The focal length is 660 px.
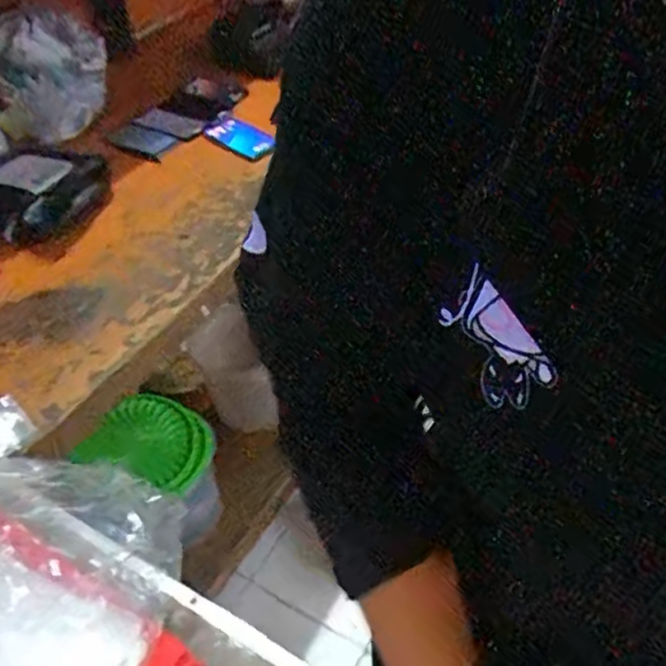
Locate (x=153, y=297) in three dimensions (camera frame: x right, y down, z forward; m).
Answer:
(-0.276, -0.054, 1.018)

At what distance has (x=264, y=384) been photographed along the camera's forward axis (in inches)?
55.27

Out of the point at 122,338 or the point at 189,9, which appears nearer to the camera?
the point at 122,338

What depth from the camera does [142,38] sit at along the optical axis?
56.78 inches

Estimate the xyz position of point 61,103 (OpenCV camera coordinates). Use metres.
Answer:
(-0.527, -0.446, 1.281)

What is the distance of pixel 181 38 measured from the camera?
61.93 inches

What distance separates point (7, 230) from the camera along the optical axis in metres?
1.062

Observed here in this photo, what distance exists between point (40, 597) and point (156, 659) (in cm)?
12.7

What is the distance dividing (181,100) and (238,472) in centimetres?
86.2

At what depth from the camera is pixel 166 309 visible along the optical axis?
98.8cm

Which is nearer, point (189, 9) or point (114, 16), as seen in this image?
point (114, 16)

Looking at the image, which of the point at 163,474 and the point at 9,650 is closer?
the point at 9,650

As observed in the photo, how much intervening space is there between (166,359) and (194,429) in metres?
0.310

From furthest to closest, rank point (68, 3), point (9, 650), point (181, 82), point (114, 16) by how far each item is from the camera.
point (181, 82) > point (114, 16) > point (68, 3) > point (9, 650)

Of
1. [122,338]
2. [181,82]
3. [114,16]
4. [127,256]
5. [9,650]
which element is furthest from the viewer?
[181,82]

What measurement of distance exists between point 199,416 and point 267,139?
557 mm

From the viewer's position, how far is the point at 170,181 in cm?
123.9

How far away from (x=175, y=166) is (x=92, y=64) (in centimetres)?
29.5

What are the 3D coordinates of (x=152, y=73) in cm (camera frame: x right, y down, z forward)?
(-39.2, -56.2, 143.1)

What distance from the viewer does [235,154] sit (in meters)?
1.243

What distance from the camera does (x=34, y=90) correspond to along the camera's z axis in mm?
1309

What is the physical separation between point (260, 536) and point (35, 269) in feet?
2.367

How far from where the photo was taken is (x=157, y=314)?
981mm
